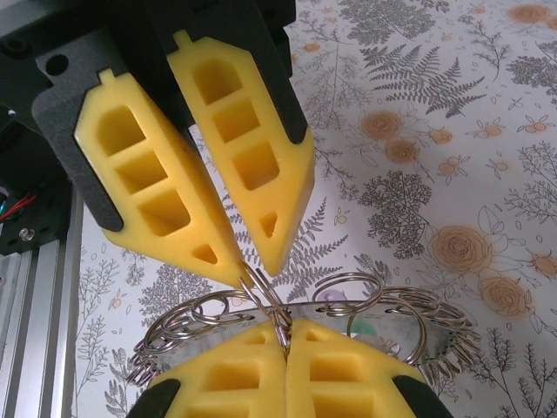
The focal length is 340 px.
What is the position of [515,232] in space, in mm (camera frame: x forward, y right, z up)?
(248, 173, -17)

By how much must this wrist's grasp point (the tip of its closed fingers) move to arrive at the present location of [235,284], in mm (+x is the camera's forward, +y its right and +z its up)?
(1, -14, 15)

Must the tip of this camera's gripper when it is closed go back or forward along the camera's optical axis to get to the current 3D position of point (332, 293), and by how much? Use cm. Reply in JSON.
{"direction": "forward", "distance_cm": 15.9}

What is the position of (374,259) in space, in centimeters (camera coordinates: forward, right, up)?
(26.0, 7.2, -3.9)

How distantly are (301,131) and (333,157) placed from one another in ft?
0.806

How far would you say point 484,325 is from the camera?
0.716 ft

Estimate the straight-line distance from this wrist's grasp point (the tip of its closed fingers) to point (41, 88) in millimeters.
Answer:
101

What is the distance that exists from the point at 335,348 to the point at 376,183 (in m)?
0.244

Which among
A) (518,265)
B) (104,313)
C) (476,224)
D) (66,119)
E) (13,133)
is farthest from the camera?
(13,133)

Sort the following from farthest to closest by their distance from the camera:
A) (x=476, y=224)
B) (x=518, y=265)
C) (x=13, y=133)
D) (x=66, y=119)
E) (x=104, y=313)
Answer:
(x=13, y=133)
(x=104, y=313)
(x=476, y=224)
(x=518, y=265)
(x=66, y=119)

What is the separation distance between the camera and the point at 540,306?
218mm

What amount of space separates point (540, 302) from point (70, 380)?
0.340 meters

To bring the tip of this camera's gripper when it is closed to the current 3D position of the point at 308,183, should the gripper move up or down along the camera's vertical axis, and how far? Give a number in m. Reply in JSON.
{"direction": "up", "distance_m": 0.043}

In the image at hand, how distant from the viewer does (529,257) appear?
9.29 inches

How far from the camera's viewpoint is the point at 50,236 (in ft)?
1.115

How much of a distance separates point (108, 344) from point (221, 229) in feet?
0.769

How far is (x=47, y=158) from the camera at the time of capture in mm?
371

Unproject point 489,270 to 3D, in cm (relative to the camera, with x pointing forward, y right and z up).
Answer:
(23.7, 14.7, -4.3)

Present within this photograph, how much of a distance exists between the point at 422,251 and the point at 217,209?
201 millimetres

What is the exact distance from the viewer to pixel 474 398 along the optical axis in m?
0.198

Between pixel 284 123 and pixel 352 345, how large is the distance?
0.183ft

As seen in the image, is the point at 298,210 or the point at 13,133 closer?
the point at 298,210

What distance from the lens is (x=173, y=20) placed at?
0.085 m

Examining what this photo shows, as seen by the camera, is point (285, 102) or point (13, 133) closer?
point (285, 102)

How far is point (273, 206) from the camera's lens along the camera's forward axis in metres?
0.089

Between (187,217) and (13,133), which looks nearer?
(187,217)

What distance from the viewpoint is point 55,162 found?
37.9cm
